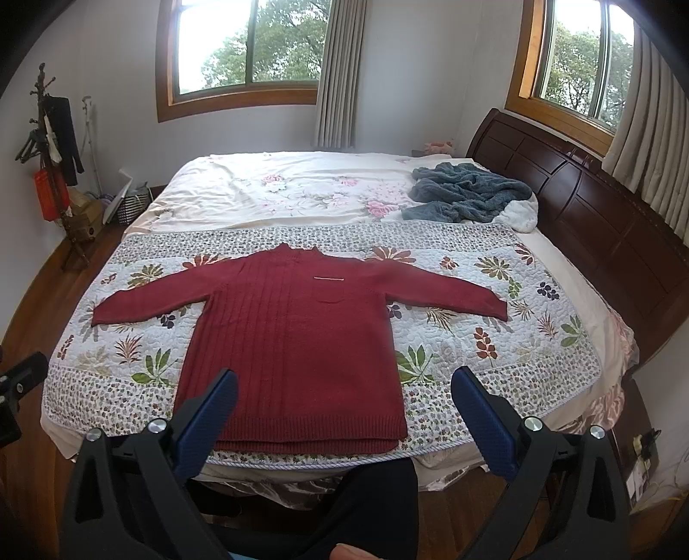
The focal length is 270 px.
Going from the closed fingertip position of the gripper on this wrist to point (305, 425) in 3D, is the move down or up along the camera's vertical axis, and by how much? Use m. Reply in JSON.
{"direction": "down", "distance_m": 0.208}

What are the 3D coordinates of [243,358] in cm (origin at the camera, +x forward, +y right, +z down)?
(52.5, -21.6, 14.1)

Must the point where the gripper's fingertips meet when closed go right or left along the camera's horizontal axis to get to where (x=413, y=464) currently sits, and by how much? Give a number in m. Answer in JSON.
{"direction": "right", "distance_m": 0.124}

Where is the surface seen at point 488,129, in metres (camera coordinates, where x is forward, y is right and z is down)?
(1.435, 1.052, -1.187)

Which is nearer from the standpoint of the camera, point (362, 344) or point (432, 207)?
point (362, 344)

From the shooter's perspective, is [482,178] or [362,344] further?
[482,178]

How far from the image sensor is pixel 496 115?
1.338 meters

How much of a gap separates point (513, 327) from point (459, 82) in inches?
88.55

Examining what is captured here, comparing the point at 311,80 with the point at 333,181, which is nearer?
the point at 333,181

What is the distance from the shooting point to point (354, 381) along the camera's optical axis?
1.694ft

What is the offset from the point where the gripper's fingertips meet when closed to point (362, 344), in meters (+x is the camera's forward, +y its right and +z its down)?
(0.451, 0.040, 0.080)

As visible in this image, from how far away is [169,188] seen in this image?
1138 millimetres

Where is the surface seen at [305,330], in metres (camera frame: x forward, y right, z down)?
(0.599, -0.090, 0.086)

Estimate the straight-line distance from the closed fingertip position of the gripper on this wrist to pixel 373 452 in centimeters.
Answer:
37.2

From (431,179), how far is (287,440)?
127.3cm

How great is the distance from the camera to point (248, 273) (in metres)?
0.722

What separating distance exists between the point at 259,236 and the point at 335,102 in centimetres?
146.8

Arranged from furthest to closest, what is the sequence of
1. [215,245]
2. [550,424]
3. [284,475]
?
[215,245], [550,424], [284,475]

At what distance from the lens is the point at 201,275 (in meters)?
0.690

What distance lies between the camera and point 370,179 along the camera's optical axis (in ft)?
4.234

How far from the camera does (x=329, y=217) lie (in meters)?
1.005

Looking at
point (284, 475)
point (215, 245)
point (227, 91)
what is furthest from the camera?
point (227, 91)

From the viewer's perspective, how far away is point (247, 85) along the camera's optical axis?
1.548 metres

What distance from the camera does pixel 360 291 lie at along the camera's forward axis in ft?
2.302

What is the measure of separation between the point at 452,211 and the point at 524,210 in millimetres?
415

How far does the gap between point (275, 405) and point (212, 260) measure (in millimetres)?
521

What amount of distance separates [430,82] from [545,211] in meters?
1.523
